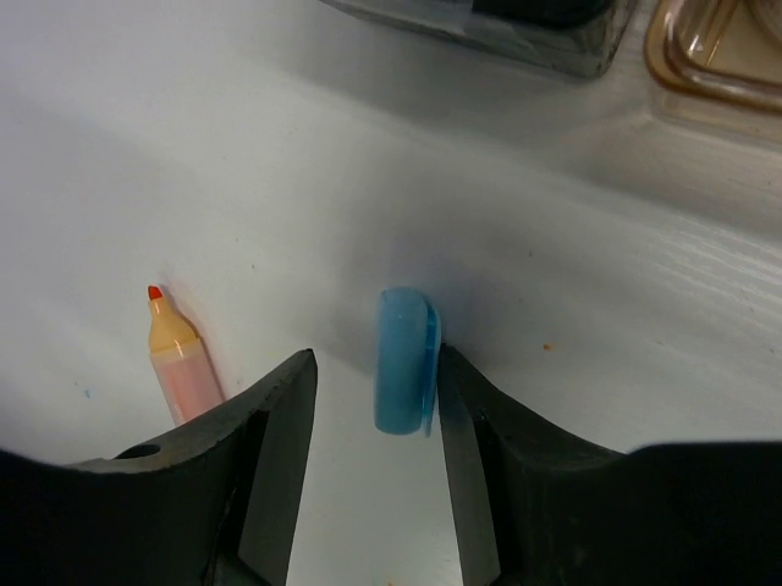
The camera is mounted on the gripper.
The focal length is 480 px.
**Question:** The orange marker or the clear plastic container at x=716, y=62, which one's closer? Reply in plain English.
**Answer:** The nearer one is the clear plastic container.

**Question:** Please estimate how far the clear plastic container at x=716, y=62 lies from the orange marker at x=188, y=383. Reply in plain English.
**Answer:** Around 193 mm, point to point.

